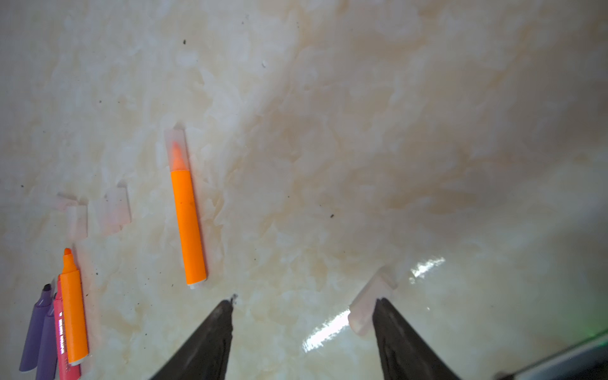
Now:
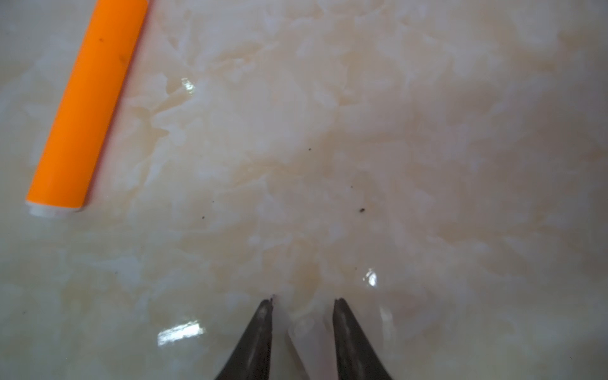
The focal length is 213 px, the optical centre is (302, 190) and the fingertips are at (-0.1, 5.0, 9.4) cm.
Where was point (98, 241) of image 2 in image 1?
[219, 290]
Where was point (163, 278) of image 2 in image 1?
[251, 297]
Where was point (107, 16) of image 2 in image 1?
[178, 191]
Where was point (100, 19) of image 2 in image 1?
[177, 194]
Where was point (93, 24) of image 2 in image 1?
[176, 197]
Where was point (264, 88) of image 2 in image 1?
[252, 177]
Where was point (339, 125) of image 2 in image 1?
[297, 174]
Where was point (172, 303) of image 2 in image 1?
[260, 308]
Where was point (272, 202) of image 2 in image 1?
[283, 235]
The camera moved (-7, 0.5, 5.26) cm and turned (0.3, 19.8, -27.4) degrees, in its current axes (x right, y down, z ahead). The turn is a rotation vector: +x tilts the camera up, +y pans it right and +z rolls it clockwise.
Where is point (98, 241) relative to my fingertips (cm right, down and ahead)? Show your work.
Match in image 1: (219, 290)
Lens distortion: small, but non-square pixels can throw off triangulation
Estimated depth ≈ 9.7 cm
Right of the camera = (x − centre x) × depth ÷ focal length = (98 − 302) × 9.7 ÷ 213 = -9.3 cm
Down from the camera = (y − centre y) × depth ÷ focal length = (241 − 190) × 9.7 ÷ 213 = 2.3 cm
From the fingertips = (right, down, depth) − fingertips = (-9.3, 2.3, 9.7) − (-0.1, 5.0, 9.4) = (-9.2, -2.7, 0.3) cm
If I closed now, would that point be between the fingertips? no
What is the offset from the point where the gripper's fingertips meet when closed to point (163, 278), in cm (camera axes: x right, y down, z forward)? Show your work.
Match in image 1: (251, 297)
Lens distortion: small, but non-square pixels can throw off triangulation
Estimated depth ≈ 9.7 cm
Right of the camera ≈ -6.3 cm
Down from the camera ≈ 3.8 cm
From the fingertips = (right, down, depth) − fingertips = (-6.3, 3.8, 9.7) − (-0.1, 5.0, 9.4) = (-6.2, -1.2, 0.3) cm
If I closed now, would that point be between the fingertips? no
